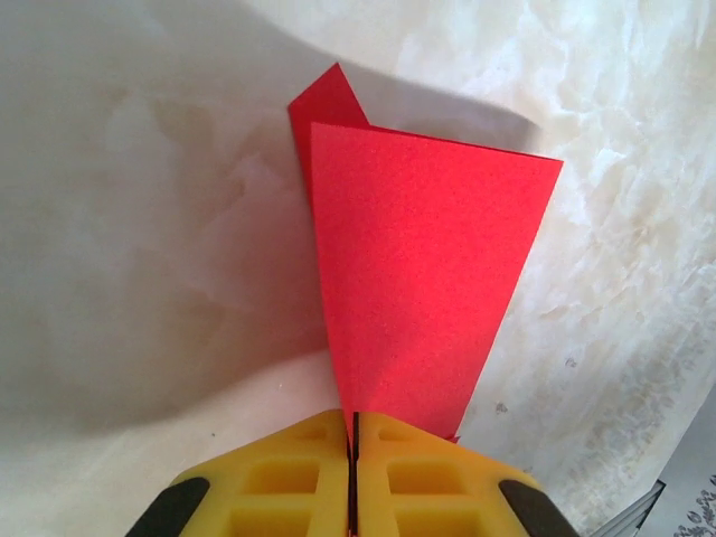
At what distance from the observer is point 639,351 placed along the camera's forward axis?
28.1 centimetres

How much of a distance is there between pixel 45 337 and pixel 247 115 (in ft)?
0.170

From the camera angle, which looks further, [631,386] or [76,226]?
[631,386]

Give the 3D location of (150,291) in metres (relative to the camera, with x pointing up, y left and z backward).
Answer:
(-0.004, 0.037, -0.082)

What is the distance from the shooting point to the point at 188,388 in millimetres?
95

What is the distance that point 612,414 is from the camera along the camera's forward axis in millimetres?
302

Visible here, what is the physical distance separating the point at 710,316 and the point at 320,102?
1.366 feet

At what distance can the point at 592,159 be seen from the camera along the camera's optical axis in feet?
0.503

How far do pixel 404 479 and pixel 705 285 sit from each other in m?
0.346

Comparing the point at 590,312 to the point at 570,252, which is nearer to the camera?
the point at 570,252

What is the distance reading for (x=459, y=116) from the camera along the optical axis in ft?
0.357

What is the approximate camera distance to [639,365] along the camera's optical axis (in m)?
0.294

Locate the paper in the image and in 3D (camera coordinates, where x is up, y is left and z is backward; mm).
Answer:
(425,257), at (4, -19, -110)

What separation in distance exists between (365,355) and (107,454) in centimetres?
6.1

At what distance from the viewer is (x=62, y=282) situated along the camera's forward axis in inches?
2.84

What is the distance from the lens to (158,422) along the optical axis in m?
0.094

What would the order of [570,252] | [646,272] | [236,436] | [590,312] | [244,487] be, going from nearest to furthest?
1. [244,487]
2. [236,436]
3. [570,252]
4. [590,312]
5. [646,272]

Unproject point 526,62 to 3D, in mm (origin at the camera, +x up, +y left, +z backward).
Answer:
(55, -46, -115)
